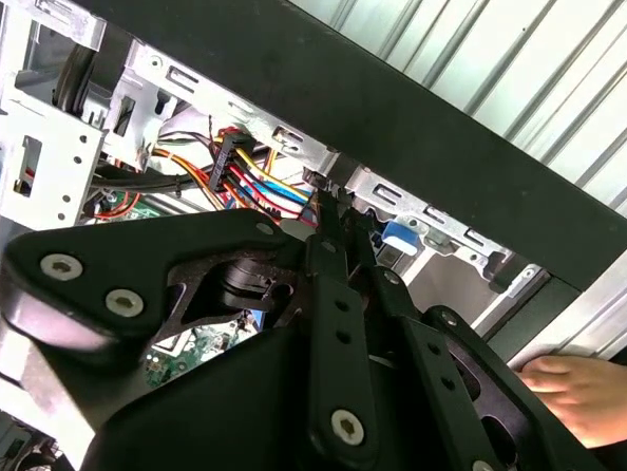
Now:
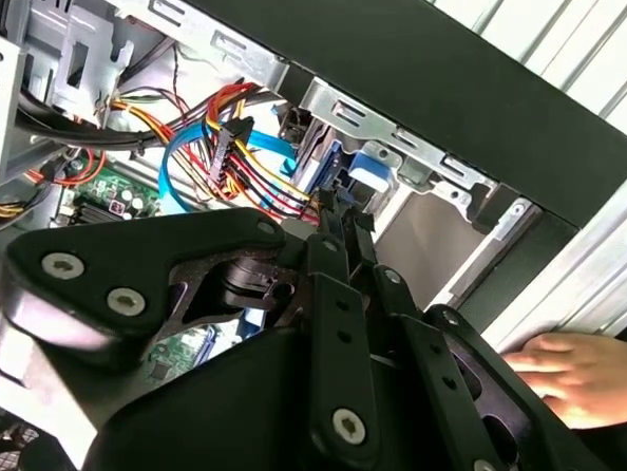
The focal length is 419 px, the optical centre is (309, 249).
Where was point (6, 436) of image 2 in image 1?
[36, 450]
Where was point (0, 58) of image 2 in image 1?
[84, 140]
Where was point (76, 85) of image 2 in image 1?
[122, 133]
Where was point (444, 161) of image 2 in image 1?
[467, 233]
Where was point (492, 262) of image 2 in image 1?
[505, 316]
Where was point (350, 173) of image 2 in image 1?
[383, 239]
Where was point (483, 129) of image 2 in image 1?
[503, 210]
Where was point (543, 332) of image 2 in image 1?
[541, 354]
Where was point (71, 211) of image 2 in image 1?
hidden
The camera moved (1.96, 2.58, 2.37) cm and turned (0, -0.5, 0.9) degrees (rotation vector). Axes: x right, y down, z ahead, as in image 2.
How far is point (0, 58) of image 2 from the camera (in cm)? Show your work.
In image 1: (84, 140)
Lens distortion: small
Without the rotation = (84, 140) rotated by (0, 0.5, -0.9) degrees = (87, 144)
Disparity in x = 87 − 0 = 87 px
Pixels from centre = 87 − 309 = -222 px
Depth = (focal length × move right − pixels from centre × move ahead) / disparity = (419 × 1.96 − (-222) × 2.37) / 87 = (821.24 − (-526.14)) / 87 = 1347.38 / 87 = 15.5 cm
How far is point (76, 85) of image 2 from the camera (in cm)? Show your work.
In image 1: (122, 133)
Lens distortion: small
Without the rotation = (122, 133) rotated by (0, 0.5, -0.9) degrees = (125, 136)
Disparity in y = 136 − 85 = 51 px
Pixels from centre = 136 − 249 = -113 px
Depth = (focal length × move down − pixels from centre × move ahead) / disparity = (419 × 2.58 − (-113) × 2.37) / 51 = (1081.02 − (-267.81)) / 51 = 1348.83 / 51 = 26.4 cm
